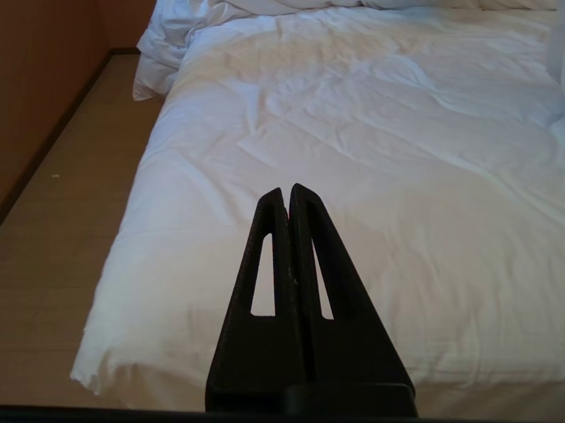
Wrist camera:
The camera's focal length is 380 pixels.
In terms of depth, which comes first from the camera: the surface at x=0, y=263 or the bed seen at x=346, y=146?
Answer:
bed seen at x=346, y=146
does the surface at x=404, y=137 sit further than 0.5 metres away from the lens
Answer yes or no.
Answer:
yes
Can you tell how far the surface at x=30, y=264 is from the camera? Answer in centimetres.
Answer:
115.0
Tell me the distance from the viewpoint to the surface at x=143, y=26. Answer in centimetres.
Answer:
231.6
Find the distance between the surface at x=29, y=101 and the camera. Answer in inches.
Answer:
58.0
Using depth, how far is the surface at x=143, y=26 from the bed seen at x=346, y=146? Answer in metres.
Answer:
2.205
